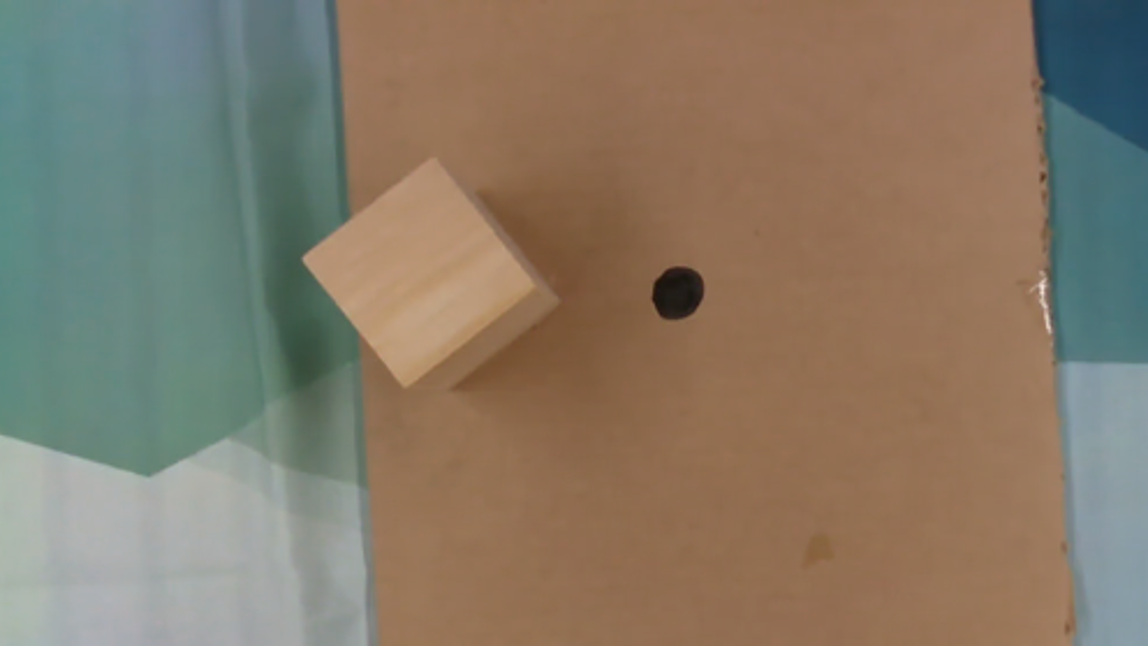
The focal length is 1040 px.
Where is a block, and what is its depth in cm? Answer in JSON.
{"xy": [429, 272], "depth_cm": 37.1}
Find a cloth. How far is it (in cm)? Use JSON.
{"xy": [137, 232], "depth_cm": 43.1}
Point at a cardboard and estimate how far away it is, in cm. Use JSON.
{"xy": [716, 510], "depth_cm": 42.9}
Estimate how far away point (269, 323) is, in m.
0.431
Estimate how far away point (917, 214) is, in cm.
43.0
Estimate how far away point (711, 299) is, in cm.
42.9
